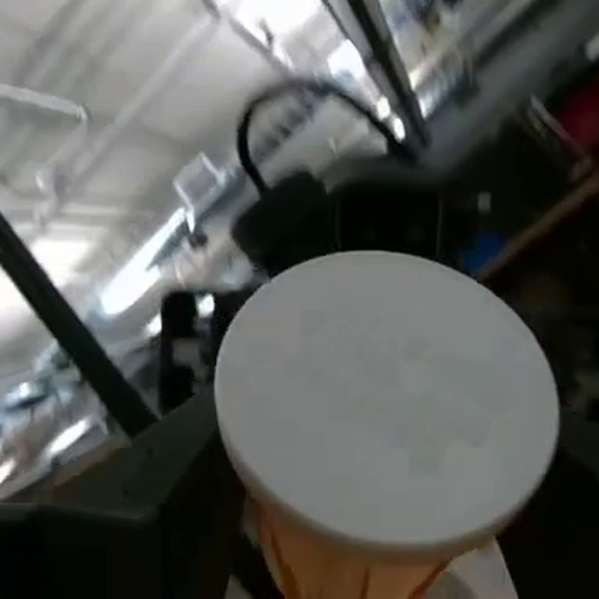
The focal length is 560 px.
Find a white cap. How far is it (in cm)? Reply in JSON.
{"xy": [388, 399], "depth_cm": 7.7}
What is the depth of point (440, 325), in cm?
8.3
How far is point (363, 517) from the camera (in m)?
0.068
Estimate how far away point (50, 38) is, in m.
2.591
